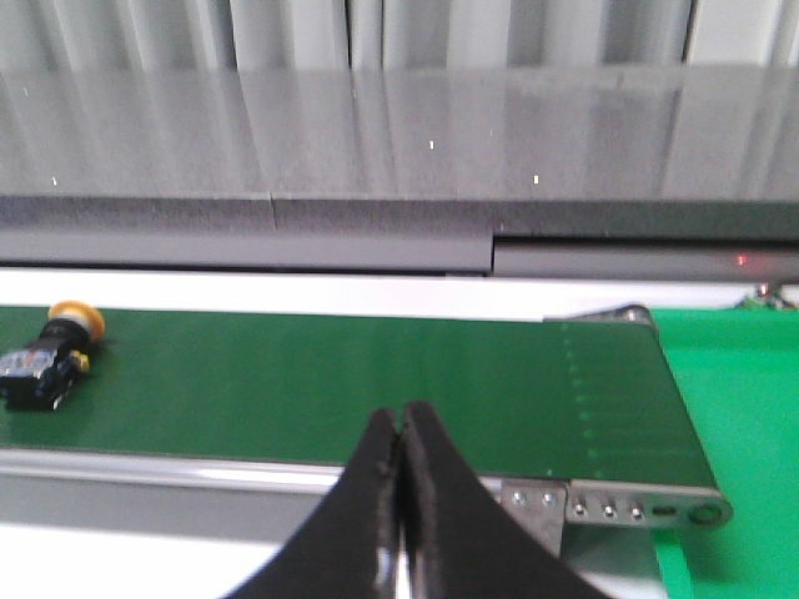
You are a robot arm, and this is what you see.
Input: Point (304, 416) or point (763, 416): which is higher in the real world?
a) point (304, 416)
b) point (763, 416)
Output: a
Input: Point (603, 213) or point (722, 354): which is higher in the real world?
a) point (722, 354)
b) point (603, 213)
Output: b
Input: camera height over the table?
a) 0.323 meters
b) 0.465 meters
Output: a
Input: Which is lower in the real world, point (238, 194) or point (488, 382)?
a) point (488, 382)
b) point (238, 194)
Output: a
